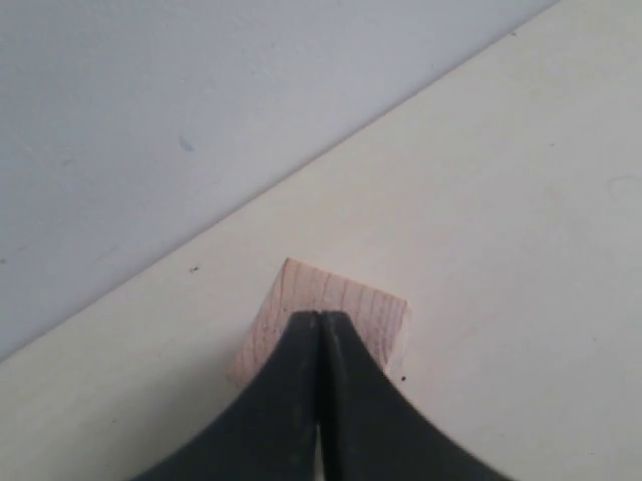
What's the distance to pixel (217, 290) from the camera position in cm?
19.4 cm
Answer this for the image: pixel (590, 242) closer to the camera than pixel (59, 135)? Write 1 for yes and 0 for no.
0
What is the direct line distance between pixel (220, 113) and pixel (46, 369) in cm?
11.6 cm
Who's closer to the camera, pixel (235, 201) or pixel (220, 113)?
pixel (220, 113)
